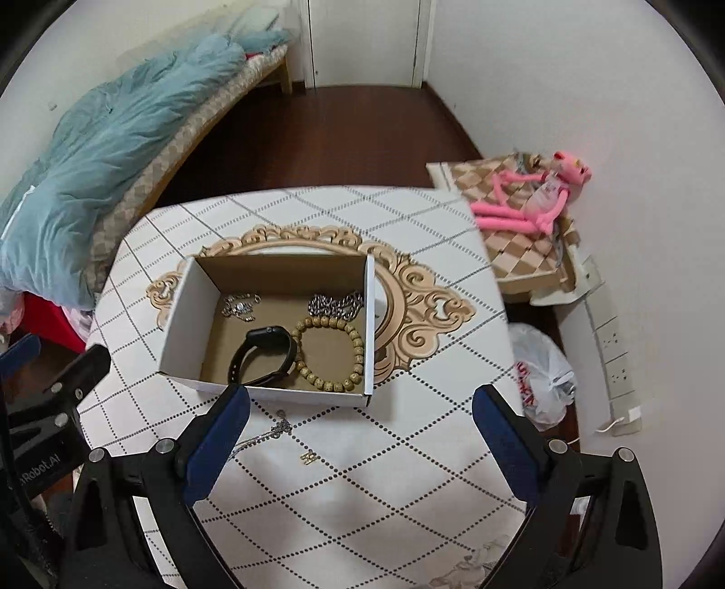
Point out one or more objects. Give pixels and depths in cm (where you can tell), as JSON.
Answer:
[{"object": "black watch", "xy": [263, 353], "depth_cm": 26.1}, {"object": "wooden bead bracelet", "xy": [331, 353]}, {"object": "open cardboard box", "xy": [181, 325], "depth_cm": 22.0}, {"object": "thin necklace", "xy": [272, 433]}, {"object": "plastic bag", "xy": [544, 376], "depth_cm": 51.0}, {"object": "pink plush toy", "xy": [529, 199], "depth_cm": 61.3}]

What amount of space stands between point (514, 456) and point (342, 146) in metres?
1.39

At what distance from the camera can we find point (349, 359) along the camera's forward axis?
261mm

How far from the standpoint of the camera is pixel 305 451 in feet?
0.73

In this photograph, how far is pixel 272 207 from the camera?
361 millimetres

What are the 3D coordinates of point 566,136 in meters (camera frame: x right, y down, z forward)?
(0.563, -0.472, 0.500)

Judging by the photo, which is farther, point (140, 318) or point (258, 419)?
point (140, 318)

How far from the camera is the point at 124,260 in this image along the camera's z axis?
32.6 centimetres

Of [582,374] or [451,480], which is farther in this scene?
[582,374]

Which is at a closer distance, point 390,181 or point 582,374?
point 582,374

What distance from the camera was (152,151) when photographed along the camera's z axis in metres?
0.46

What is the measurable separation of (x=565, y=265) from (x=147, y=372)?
0.87 meters

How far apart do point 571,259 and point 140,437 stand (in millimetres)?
889

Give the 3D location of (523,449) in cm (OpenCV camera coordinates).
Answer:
(4.8, 4.2, 6.5)

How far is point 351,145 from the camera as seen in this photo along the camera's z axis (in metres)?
1.18

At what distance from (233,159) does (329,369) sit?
1.35 meters

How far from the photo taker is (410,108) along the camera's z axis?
145.2 cm

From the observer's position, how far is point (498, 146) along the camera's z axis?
35.19 inches
